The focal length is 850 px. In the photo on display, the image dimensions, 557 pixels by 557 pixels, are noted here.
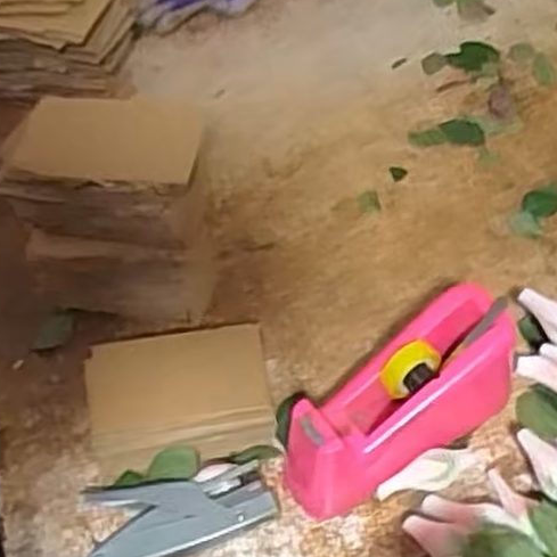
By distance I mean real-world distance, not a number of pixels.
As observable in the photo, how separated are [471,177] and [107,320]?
0.380 meters

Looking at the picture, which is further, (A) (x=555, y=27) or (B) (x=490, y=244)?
(A) (x=555, y=27)

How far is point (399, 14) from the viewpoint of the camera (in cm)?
97.9

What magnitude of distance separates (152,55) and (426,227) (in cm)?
38.6

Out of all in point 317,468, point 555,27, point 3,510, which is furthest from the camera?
point 555,27

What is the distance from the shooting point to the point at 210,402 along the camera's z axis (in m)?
0.668

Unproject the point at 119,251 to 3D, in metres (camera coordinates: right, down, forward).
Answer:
(-0.130, -0.022, 0.715)

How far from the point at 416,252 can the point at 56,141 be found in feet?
1.092

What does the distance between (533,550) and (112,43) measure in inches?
23.89

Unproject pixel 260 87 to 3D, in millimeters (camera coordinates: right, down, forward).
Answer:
(-19, -211, 953)

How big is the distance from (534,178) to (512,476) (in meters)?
0.320

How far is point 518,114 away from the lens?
2.927ft

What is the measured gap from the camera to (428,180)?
850 millimetres

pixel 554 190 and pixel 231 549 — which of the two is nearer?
pixel 231 549

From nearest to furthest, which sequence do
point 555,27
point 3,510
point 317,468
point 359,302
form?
point 317,468, point 3,510, point 359,302, point 555,27

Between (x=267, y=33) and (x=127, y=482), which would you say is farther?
(x=267, y=33)

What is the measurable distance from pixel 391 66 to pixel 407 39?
0.164 feet

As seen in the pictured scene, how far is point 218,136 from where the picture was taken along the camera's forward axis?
0.902 metres

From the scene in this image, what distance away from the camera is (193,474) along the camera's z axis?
67.5 centimetres

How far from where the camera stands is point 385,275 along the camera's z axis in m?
0.789

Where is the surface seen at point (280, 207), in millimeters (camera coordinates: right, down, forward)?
(3, -69, 842)

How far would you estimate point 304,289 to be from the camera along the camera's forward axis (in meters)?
0.791

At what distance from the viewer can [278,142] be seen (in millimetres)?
896
